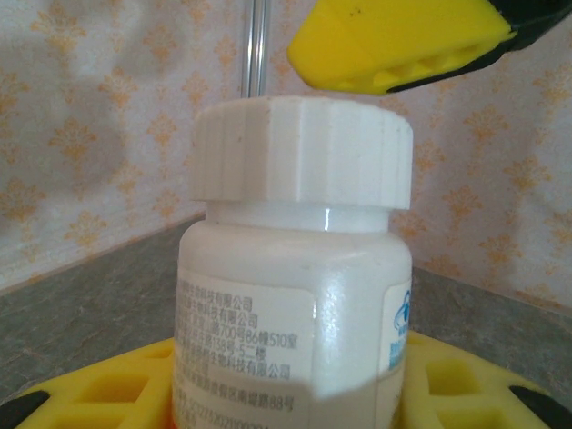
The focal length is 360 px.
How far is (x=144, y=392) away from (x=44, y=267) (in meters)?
0.478

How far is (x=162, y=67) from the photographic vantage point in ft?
1.726

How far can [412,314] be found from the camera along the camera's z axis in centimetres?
44.5

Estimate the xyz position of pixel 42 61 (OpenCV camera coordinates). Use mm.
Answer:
(-270, -170, 389)

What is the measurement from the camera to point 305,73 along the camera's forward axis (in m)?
0.108

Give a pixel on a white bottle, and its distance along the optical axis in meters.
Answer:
(296, 294), 0.053 meters

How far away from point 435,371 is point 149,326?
36.3cm

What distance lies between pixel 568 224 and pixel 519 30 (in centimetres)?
52.7

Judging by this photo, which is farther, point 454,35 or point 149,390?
point 454,35

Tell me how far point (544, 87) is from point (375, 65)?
50.5 centimetres

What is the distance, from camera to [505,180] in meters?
0.533

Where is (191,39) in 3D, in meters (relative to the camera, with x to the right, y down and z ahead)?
(-0.149, -0.276, 0.559)

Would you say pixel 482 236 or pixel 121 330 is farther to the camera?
pixel 482 236

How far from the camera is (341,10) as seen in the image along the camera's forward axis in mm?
109

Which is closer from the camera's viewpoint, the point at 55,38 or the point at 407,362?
the point at 407,362

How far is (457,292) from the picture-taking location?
50.2cm

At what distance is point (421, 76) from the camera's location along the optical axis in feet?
0.392

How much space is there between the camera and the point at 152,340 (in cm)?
35.7
